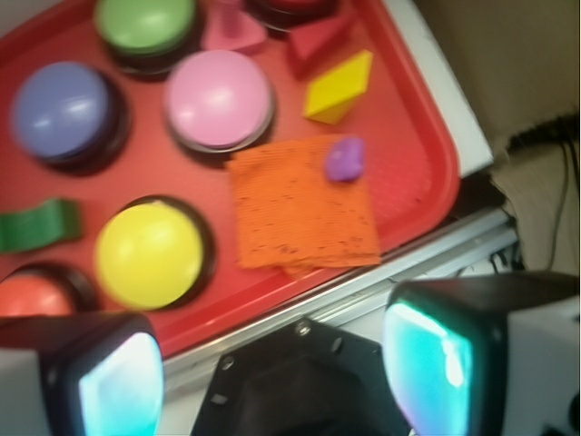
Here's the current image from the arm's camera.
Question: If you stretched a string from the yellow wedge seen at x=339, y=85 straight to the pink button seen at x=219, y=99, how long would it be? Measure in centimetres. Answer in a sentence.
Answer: A string stretched from the yellow wedge seen at x=339, y=85 to the pink button seen at x=219, y=99 would measure 8 centimeters.

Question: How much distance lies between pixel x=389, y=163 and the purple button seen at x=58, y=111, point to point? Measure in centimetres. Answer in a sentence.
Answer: Measured in 3D, the distance from pixel x=389, y=163 to the purple button seen at x=58, y=111 is 25 centimeters.

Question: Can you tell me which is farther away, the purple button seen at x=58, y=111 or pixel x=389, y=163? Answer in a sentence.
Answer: Between the purple button seen at x=58, y=111 and pixel x=389, y=163, the greater distance from the camera belongs to pixel x=389, y=163.

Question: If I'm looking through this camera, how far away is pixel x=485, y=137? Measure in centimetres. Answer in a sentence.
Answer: Looking through the camera, pixel x=485, y=137 is about 26 centimeters away.

